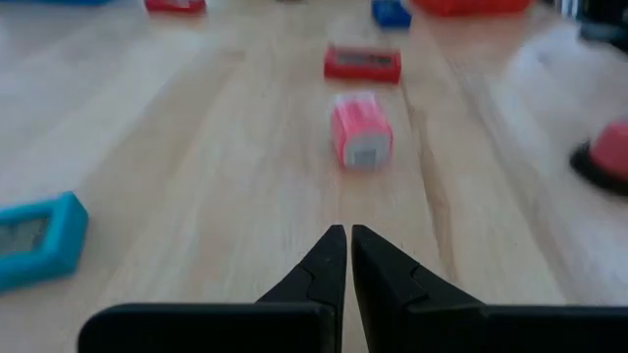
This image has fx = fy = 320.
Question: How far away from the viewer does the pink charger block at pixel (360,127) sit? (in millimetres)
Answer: 166 millimetres

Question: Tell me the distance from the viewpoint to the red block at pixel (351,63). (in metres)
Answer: 0.257 metres

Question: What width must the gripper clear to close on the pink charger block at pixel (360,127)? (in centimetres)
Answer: 3.2 centimetres

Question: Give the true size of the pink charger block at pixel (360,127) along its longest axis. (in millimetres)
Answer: 46 millimetres

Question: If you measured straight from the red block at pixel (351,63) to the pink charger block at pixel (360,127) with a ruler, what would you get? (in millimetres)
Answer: 113 millimetres

